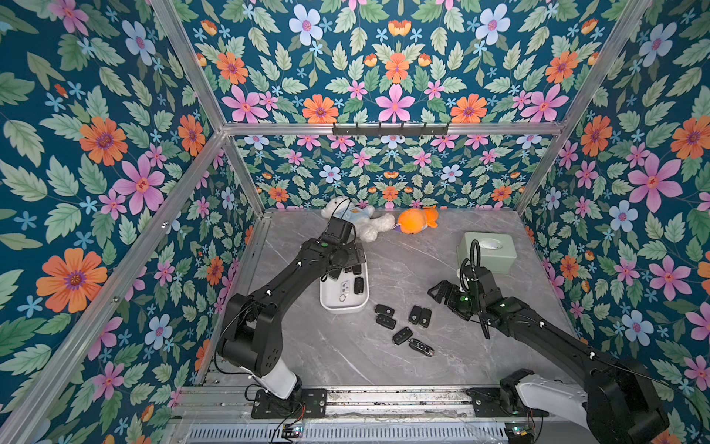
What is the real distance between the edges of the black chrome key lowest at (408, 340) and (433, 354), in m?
0.086
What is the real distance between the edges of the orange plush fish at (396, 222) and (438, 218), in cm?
18.5
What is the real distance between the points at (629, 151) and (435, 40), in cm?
60.7
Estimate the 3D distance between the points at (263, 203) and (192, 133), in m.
0.450
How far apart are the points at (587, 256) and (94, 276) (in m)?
1.298
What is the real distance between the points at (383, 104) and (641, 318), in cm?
94.6
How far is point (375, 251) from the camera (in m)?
1.085
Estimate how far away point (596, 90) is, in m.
0.833
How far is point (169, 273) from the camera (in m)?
0.749
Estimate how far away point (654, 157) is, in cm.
66.3
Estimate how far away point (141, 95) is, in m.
0.653
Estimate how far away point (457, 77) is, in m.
0.833
